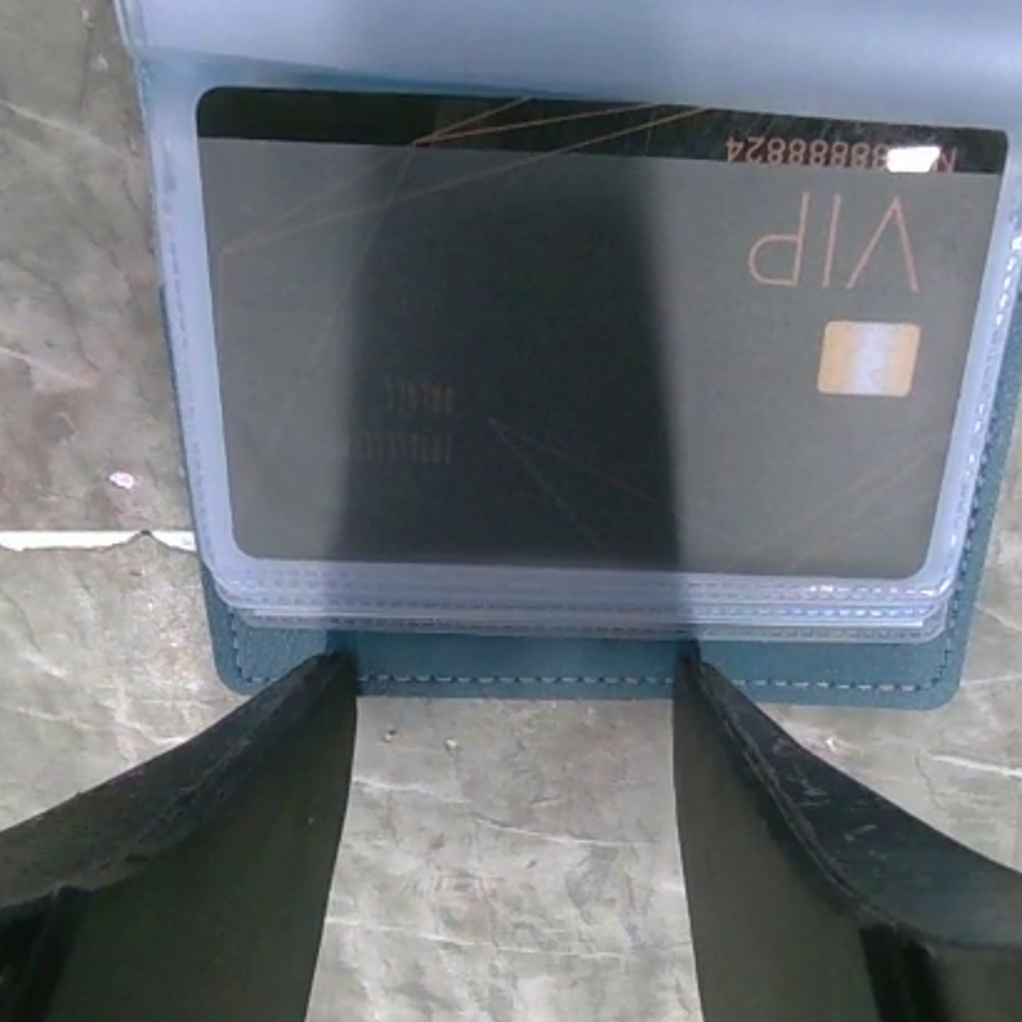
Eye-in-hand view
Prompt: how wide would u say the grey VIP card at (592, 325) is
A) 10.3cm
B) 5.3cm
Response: B)

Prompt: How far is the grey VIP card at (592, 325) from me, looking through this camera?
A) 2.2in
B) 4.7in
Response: B)

